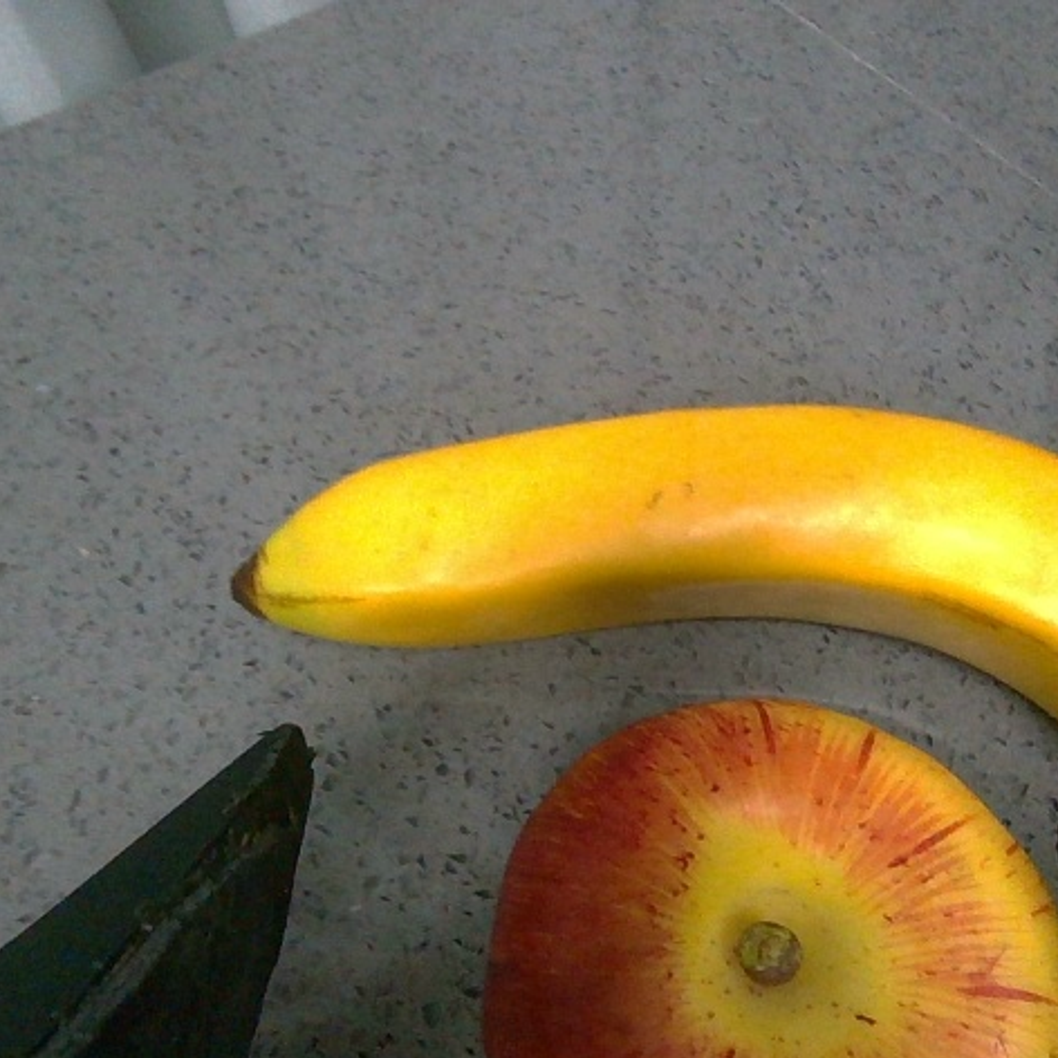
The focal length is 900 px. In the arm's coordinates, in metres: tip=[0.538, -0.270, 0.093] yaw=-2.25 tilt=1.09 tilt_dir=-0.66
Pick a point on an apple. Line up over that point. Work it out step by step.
Apple: at (783, 908)
Spot straight below the gripper: (668, 748)
Error right in the picture ~ 0.012 m
Error up in the picture ~ -0.018 m
Picture right, in the arm's axes = (cos(yaw), sin(yaw)) = (cos(-2.25), sin(-2.25)) = (-0.628, -0.778)
Picture up, in the arm's axes = (-sin(yaw), cos(yaw)) = (0.778, -0.628)
Move = error right * picture right + error up * picture up = 0.012 * (-0.628, -0.778) + (-0.018) * (0.778, -0.628) = (-0.022, 0.002) m
New position = tip + move = (0.538, -0.270) + (-0.022, 0.002) = (0.516, -0.268) m
Distance to move = sqrt((-0.022)**2 + 0.002**2) = 0.022 m
Lined up already (within 0.02 m)? 0.022 >= 0.02, so no
